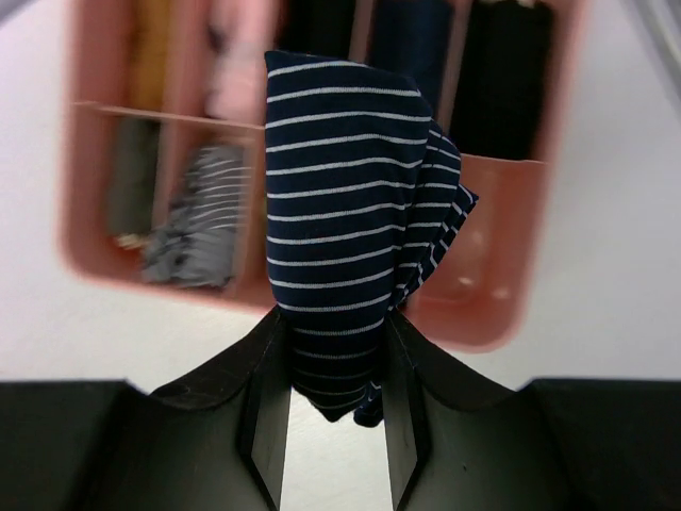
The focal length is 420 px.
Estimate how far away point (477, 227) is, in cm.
28.5
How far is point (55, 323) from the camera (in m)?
0.37
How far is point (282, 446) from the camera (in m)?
0.12
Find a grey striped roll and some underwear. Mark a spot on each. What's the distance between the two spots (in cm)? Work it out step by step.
Grey striped roll: at (193, 224), depth ≈ 28.6 cm
Underwear: at (341, 181), depth ≈ 11.6 cm
Offset across the image ≈ 10.0 cm
Depth offset = 28.6 - 11.6 = 17.0 cm
Total distance = √(offset across the image² + depth offset²) = √(10.0² + 17.0²) = 19.7 cm
